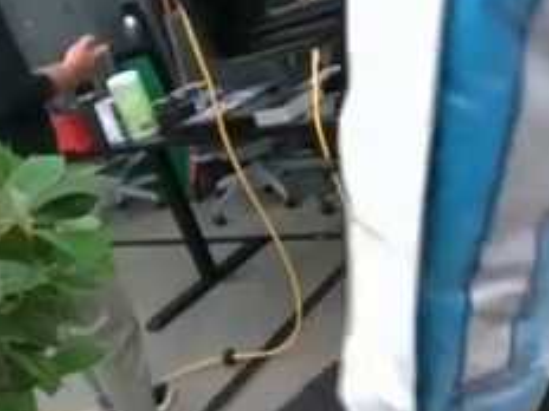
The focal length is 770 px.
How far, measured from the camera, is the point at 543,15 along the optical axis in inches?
2.37

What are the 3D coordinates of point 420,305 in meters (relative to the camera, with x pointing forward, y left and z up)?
(0.071, -0.014, -0.010)

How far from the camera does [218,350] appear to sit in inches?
120.14

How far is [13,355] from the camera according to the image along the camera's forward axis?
37.1 centimetres

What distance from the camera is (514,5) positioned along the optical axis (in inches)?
2.35

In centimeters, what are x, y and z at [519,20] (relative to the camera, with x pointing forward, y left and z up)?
(6.0, -1.9, 1.5)

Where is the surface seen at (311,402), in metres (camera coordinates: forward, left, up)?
(0.088, -0.004, -0.023)

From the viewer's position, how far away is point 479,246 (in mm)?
68

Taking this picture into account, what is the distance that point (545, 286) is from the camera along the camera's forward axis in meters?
0.07

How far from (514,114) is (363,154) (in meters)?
0.01

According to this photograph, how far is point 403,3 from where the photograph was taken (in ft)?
0.21

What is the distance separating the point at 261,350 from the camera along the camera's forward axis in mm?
2912

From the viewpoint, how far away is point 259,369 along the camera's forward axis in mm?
2762
